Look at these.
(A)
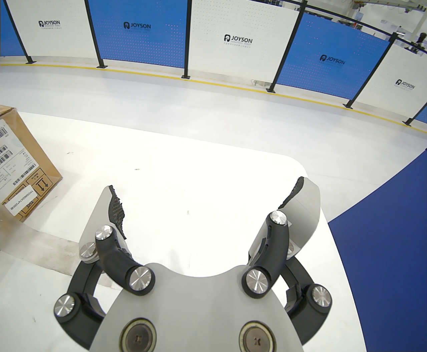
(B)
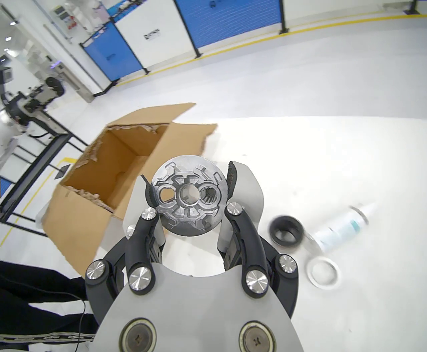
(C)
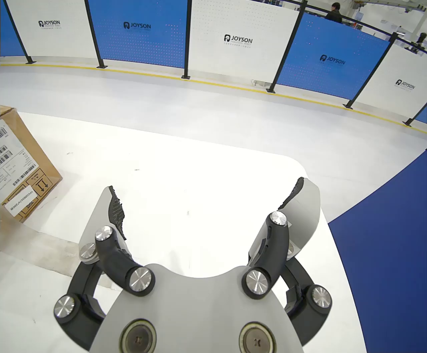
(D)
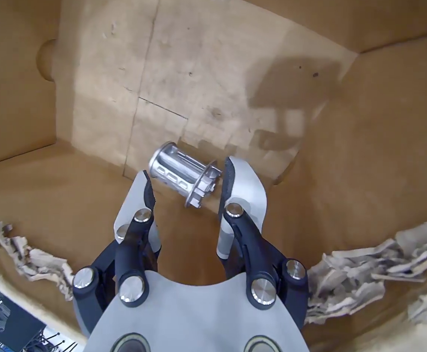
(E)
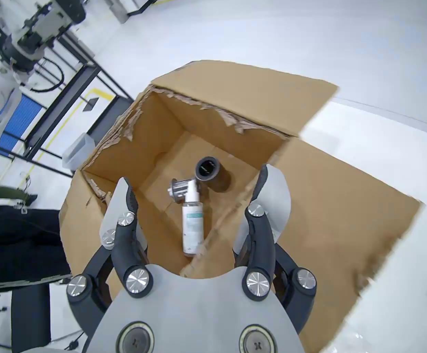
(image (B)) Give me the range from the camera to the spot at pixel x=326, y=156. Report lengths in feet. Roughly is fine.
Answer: 1 foot
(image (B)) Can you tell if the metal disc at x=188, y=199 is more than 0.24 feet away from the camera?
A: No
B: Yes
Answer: B
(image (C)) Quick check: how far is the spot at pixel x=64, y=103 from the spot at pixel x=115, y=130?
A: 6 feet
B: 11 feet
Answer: A
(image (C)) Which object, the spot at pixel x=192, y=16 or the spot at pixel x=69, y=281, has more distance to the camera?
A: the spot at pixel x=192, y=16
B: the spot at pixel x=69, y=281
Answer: A
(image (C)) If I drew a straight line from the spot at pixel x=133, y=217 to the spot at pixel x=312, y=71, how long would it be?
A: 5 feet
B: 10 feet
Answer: B
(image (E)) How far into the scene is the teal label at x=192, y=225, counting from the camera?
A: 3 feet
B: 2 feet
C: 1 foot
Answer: C
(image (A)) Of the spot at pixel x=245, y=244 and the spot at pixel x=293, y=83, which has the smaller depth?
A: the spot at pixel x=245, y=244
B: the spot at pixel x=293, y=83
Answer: A
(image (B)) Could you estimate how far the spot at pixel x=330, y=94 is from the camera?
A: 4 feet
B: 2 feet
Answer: A
